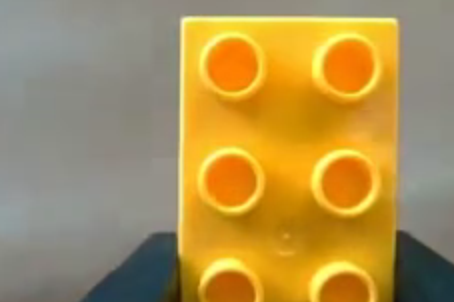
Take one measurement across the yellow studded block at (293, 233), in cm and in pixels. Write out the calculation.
Real size ≈ 3.0 cm
Edges: (178, 232), (392, 235)
Apparent size = √((392 − 178)² + (235 − 232)²) = 214 px
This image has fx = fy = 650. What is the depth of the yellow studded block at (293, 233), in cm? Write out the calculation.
Distance from the camera = focal length × real size ÷ apparent size = 650 × 3.0 ÷ 214 = 9.1 cm
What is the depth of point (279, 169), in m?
0.090
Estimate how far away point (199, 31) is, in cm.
9.1
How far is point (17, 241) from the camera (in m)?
0.184
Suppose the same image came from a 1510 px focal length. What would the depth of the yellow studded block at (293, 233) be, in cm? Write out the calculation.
Distance from the camera = focal length × real size ÷ apparent size = 1510 × 3.0 ÷ 214 = 21.2 cm
